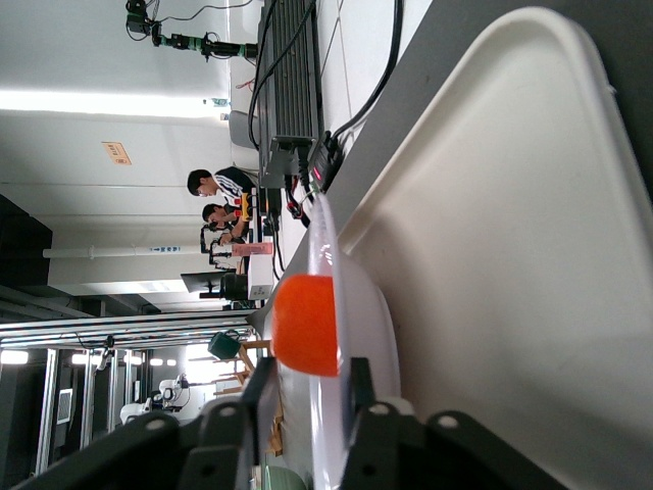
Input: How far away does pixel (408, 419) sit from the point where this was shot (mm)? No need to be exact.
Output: 116 mm
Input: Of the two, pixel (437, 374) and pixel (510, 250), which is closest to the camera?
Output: Pixel (510, 250)
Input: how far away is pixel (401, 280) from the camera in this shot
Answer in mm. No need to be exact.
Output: 226 mm
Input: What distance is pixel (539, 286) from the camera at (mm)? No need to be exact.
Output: 124 mm
